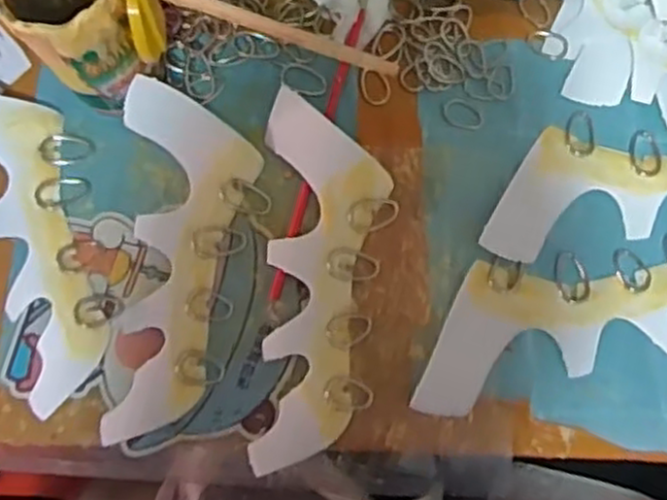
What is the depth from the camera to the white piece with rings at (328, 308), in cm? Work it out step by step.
Edge pixels: (286, 85), (264, 474)
Real span across the line of sight ≈ 24.7 cm
Apparent span = √((286 - 264)² + (474 - 85)²) = 390 px
Focal length ≈ 750 px
Depth = focal length · real span / apparent span = 750 · 24.7 / 390 = 47.5 cm
